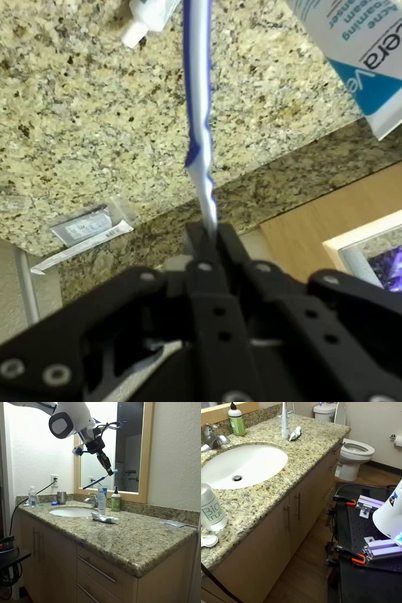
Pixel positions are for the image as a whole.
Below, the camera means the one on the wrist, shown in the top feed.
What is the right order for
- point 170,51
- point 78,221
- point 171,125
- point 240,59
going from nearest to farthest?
point 170,51 → point 240,59 → point 171,125 → point 78,221

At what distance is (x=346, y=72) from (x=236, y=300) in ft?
0.68

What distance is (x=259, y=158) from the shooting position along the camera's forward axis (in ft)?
1.89

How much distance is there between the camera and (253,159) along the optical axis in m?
0.57

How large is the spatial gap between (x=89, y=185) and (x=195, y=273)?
1.352 feet

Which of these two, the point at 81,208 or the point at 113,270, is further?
the point at 113,270

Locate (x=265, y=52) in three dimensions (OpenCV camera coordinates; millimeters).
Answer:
(64, -150, 430)

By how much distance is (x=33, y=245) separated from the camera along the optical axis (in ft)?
1.92

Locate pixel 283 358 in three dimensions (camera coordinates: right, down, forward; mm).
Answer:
(18, 35, 95)

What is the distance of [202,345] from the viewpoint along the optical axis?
86 mm

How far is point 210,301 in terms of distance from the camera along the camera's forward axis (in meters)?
0.10

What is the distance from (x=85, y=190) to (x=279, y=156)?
0.27 m

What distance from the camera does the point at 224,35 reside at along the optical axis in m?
0.40

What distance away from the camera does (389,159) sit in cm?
53.4

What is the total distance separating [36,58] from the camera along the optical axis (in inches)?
13.72

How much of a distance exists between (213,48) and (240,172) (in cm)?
21.7

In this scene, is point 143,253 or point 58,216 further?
point 143,253
